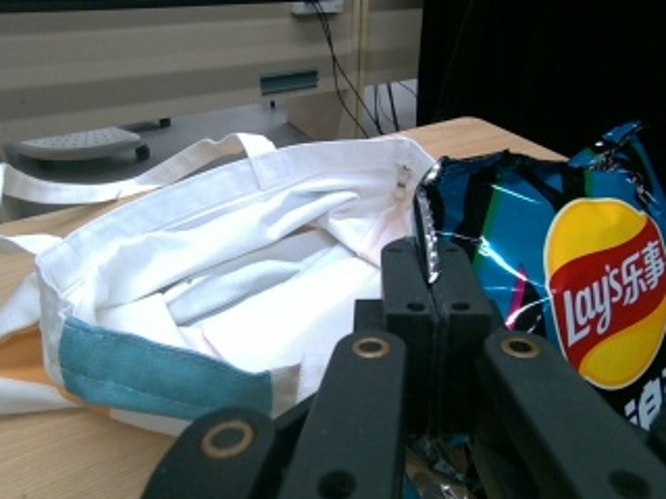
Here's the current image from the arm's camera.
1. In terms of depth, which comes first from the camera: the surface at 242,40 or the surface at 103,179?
the surface at 242,40
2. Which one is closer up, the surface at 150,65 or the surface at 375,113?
the surface at 150,65
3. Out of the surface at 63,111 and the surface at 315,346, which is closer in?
the surface at 315,346
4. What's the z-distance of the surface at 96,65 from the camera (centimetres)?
125 cm
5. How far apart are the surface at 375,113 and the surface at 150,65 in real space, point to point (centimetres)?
90 cm
